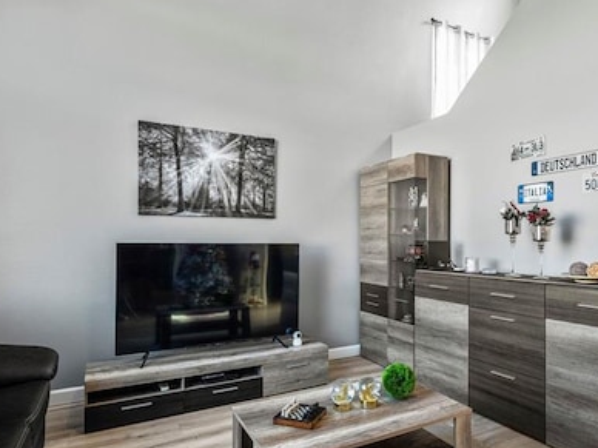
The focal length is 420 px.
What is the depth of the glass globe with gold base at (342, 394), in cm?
206.1
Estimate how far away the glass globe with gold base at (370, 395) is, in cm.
205.3
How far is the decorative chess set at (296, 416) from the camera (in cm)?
184.0
